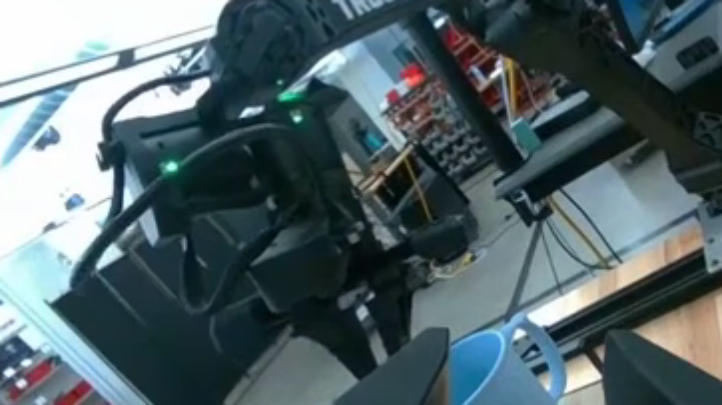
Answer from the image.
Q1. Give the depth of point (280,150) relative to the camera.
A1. 43 cm

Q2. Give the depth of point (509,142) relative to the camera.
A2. 118 cm

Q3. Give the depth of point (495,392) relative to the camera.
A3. 34 cm

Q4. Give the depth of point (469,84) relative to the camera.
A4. 115 cm

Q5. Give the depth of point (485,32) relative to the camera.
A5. 58 cm

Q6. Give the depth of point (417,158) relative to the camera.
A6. 526 cm

